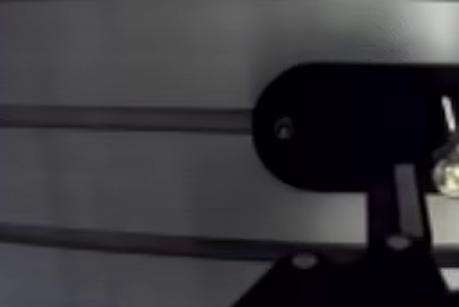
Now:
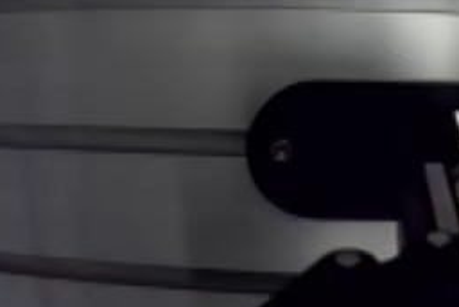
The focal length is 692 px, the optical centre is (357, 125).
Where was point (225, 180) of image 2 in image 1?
[231, 156]
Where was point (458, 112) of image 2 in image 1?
[444, 97]
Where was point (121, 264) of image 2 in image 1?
[137, 235]
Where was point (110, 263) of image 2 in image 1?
[127, 234]
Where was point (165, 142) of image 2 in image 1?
[179, 121]
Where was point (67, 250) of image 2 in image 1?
[87, 222]
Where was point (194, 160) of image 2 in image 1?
[205, 138]
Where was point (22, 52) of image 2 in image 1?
[43, 38]
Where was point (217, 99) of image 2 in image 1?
[227, 81]
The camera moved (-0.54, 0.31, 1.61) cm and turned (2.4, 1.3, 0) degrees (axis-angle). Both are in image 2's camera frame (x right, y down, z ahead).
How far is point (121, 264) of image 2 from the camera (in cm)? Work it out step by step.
Match in image 1: (137, 235)
Lens distortion: too large to triangulate
Depth ≈ 24.2 cm
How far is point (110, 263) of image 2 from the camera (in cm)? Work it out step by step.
Match in image 1: (127, 234)
Lens distortion: too large to triangulate
Depth ≈ 24.2 cm
